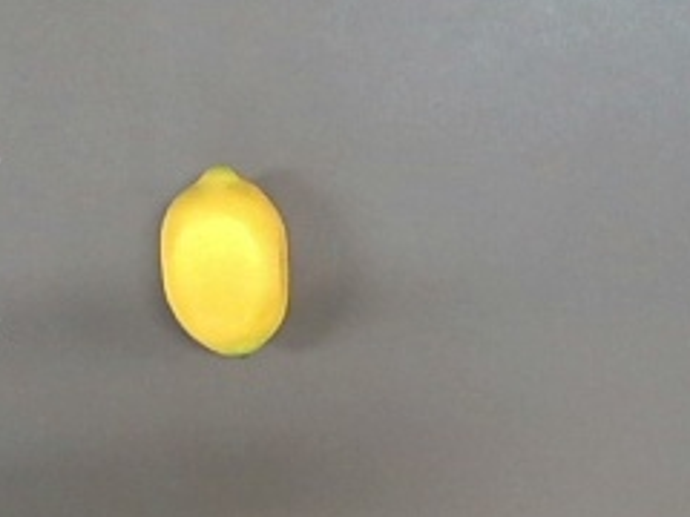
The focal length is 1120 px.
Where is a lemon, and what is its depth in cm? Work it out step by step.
Pixel: (225, 231)
Opposite edges: (224, 168), (224, 354)
Size in the image = 354 − 168 = 186 px
Physical size ≈ 8.9 cm
Distance = focal length × physical size ÷ size in the image = 1120 × 8.9 ÷ 186 = 53.6 cm
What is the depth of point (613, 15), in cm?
54.4
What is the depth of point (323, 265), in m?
0.57
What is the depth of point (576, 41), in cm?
54.7
